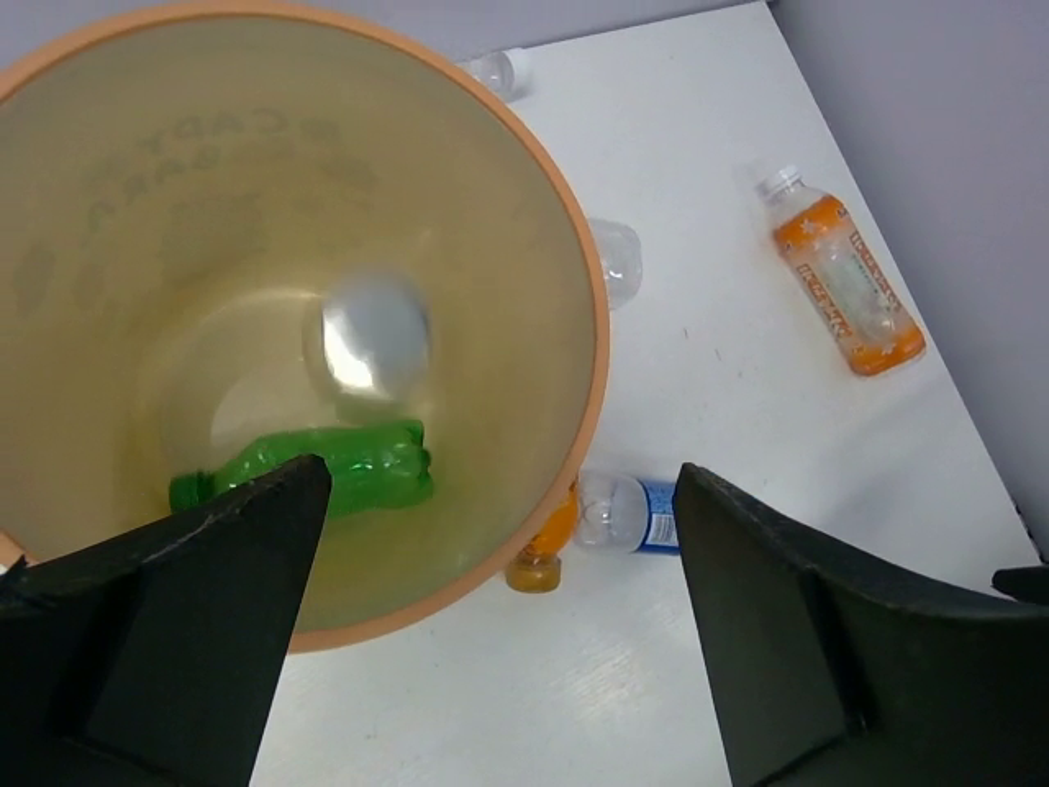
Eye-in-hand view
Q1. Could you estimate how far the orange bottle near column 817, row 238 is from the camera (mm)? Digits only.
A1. 577

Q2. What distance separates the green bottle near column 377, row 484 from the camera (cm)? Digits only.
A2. 35.4

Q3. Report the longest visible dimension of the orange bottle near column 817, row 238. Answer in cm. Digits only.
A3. 21.0

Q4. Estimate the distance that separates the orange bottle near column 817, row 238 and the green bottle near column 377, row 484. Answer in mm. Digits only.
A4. 453

